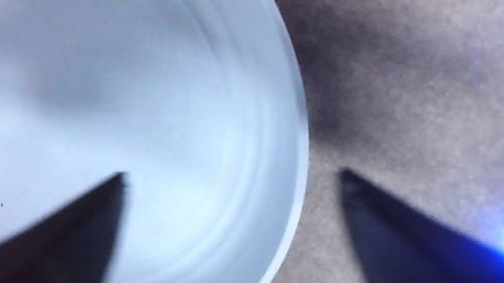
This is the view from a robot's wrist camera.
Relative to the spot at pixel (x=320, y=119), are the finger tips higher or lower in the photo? In the photo, the finger tips appear lower than the spot at pixel (x=320, y=119).
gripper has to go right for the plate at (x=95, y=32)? No
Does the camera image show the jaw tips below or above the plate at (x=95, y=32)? The jaw tips appear below the plate at (x=95, y=32) in the camera image.
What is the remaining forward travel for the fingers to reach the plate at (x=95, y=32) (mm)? The plate at (x=95, y=32) is 60 mm ahead.
